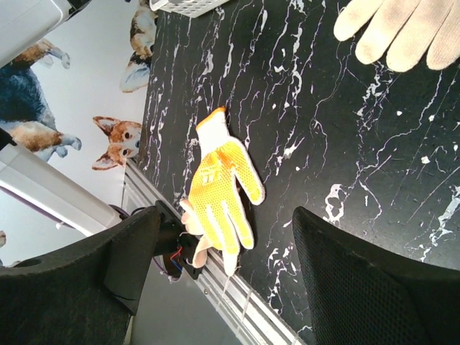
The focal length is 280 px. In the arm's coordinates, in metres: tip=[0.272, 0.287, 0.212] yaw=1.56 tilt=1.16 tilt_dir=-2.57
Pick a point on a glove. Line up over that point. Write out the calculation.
Glove: at (218, 211)
Where the gripper would land: (383, 197)
Gap right in the picture ~ -0.229 m
Gap up in the picture ~ -0.033 m
Picture right, in the arm's axes = (cos(yaw), sin(yaw)) = (cos(1.56), sin(1.56)) = (0.011, 1.000)
Picture up, in the arm's axes = (-sin(yaw), cos(yaw)) = (-1.000, 0.011)
Move = gap right * picture right + gap up * picture up = -0.229 * (0.011, 1.000) + (-0.033) * (-1.000, 0.011) = (0.030, -0.229) m
Target = tip + move = (0.272, 0.287) + (0.030, -0.229) = (0.302, 0.058) m
Length of the move = sqrt(0.030**2 + (-0.229)**2) = 0.231 m
Lined up already (within 0.02 m)? 0.231 >= 0.02, so no
